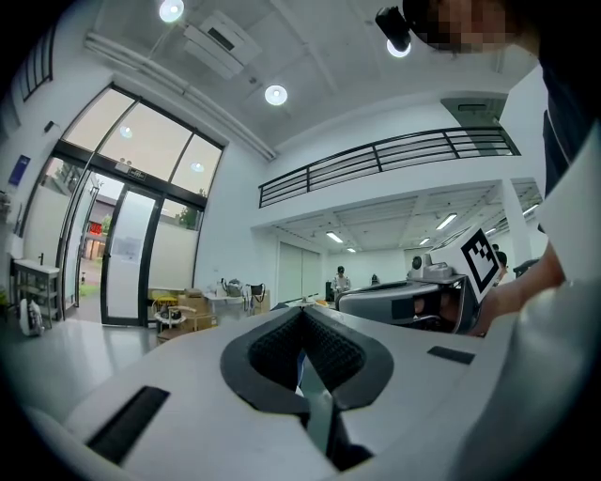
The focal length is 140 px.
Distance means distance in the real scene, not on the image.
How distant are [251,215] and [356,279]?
669.9 cm

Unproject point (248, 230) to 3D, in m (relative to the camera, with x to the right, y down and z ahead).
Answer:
(-1.684, -0.290, 4.260)

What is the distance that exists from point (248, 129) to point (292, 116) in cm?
162.6

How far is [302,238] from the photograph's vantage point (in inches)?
266.66

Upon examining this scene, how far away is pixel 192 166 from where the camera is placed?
3121 mm

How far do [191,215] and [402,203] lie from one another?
17.665 feet

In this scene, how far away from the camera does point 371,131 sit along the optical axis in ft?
10.437

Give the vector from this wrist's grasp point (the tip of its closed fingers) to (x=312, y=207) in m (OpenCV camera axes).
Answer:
(0.234, -0.844, 3.240)

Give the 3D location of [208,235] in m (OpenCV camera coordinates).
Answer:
(-2.372, -0.116, 3.223)

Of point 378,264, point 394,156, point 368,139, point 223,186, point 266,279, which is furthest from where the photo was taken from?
point 378,264

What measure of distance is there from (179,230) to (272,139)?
4620 mm

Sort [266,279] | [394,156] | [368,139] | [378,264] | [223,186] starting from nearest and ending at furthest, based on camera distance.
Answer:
[394,156], [368,139], [223,186], [266,279], [378,264]

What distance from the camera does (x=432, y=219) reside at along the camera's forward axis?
141.75 inches

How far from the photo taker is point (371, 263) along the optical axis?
769.7cm

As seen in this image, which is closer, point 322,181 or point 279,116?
point 322,181

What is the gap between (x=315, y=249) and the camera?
7.708 meters

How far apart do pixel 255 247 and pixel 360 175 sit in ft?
12.006

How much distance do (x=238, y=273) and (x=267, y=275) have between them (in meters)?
1.129

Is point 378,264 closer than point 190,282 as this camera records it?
No

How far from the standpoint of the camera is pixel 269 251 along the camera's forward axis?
4932mm

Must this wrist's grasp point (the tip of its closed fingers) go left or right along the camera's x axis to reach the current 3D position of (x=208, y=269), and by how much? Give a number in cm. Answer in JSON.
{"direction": "left", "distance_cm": 232.3}

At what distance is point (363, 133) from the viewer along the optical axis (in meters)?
3.284

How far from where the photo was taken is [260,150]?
4.578 m

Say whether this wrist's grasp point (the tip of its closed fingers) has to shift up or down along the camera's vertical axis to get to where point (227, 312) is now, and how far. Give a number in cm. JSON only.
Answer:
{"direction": "down", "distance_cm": 171.3}

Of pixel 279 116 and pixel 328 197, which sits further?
pixel 279 116

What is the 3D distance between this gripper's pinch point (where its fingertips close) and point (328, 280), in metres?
8.896

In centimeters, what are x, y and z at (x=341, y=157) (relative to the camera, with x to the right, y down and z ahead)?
(105.4, -222.7, 342.7)
